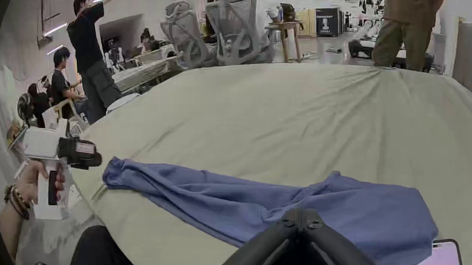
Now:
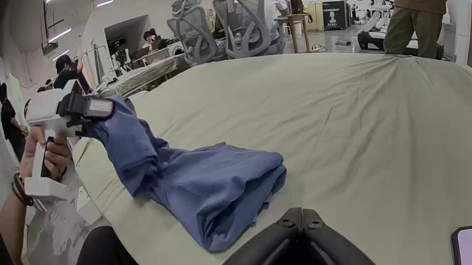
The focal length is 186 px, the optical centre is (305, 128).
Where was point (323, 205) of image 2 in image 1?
hidden
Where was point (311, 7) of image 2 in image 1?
[304, 13]
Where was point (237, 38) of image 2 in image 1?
[228, 44]
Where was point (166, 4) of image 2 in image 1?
[160, 5]
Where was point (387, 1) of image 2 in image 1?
[379, 10]
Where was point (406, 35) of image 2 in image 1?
[394, 47]
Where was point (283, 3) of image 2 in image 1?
[274, 10]
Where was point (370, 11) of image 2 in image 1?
[361, 20]
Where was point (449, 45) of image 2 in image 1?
[439, 55]
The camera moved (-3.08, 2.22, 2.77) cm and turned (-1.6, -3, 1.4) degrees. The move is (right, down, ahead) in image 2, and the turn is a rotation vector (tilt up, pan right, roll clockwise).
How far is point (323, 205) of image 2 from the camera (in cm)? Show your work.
In image 1: hidden, so can't triangulate
Depth by eye ≈ 23.1 cm
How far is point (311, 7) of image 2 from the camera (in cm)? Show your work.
In image 1: (304, 13)
Lens distortion: too large to triangulate
Depth by eye ≈ 610.9 cm
